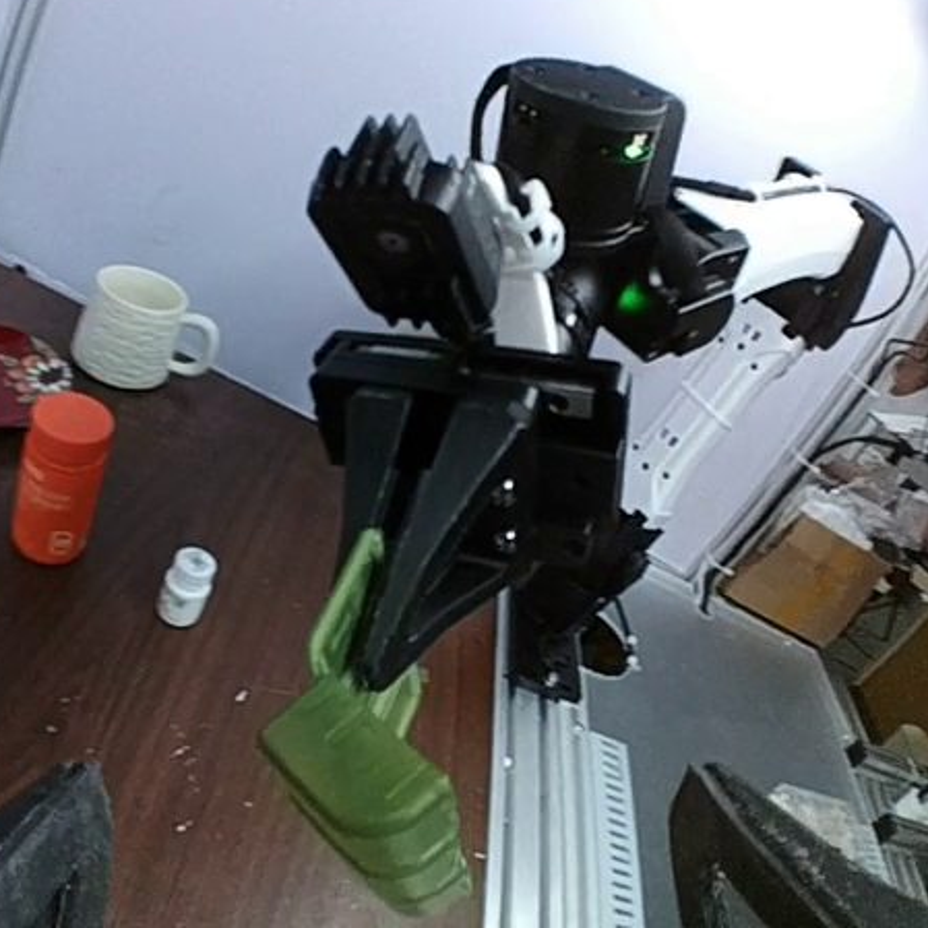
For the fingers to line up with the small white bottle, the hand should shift 0.130m to the left.
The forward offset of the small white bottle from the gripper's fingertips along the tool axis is 0.286m.
